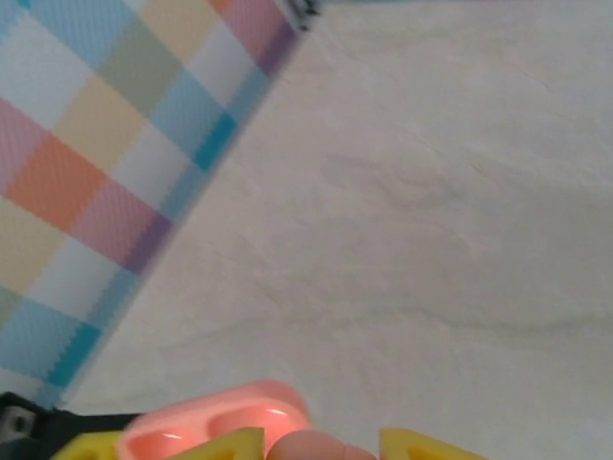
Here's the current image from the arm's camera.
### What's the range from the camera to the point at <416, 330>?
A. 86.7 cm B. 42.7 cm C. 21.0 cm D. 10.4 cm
B

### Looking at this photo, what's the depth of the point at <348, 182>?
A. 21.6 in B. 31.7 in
A

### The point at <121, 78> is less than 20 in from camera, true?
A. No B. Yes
A

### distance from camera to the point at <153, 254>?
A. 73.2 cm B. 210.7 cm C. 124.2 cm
A

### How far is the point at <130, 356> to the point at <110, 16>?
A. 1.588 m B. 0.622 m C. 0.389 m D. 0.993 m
C

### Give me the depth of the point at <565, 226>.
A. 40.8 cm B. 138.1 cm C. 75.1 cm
A

